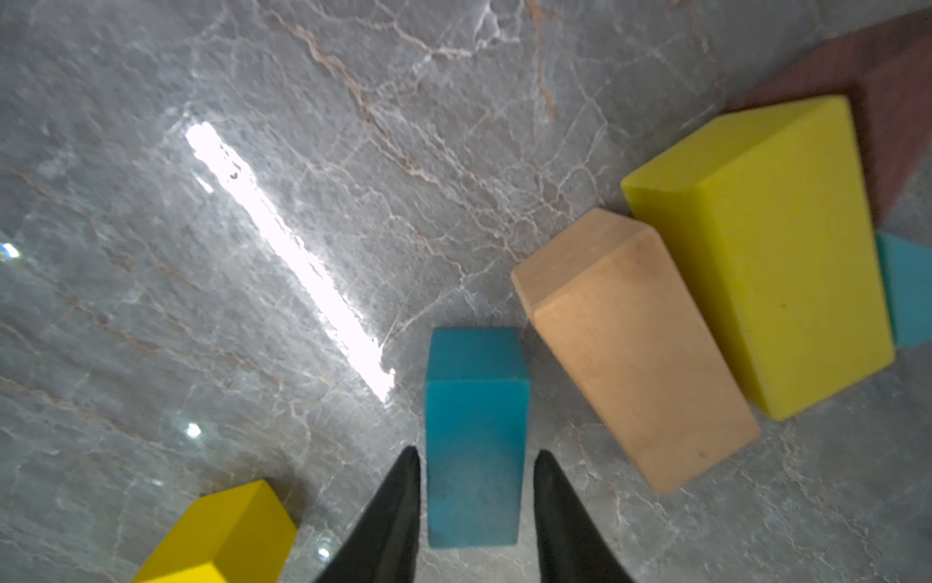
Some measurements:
Query: The yellow cube at (228, 543) sits on which side of the fingers, left or right?
A: right
B: left
Result: B
Query: in gripper-cam coordinates, is the yellow cube at (228, 543) an up move or a down move?
A: up
B: down
Result: B
